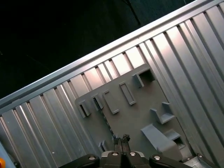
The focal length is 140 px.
**Question:** how far between pixel column 77, row 80 and the holder plate seen at column 140, row 115
In cm, please. Digits only.
**Answer:** 18.1

**Question:** Between pixel column 81, row 27 and pixel column 48, row 60, how far is it? In cm, please. Digits only.
**Answer:** 40.7

**Question:** So how far away from us is the holder plate seen at column 140, row 115 in this picture? In cm, please. Digits only.
**Answer:** 34.5

**Question:** Could you estimate how far pixel column 135, row 88 is from the camera? In cm, please. Digits only.
**Answer:** 34.8

**Question:** Say the depth of pixel column 81, row 27. In cm, please. Digits only.
**Answer:** 120.1

**Question:** Find the distance between pixel column 98, row 10 and pixel column 153, row 7. In cm, please. Digits only.
**Answer:** 48.7

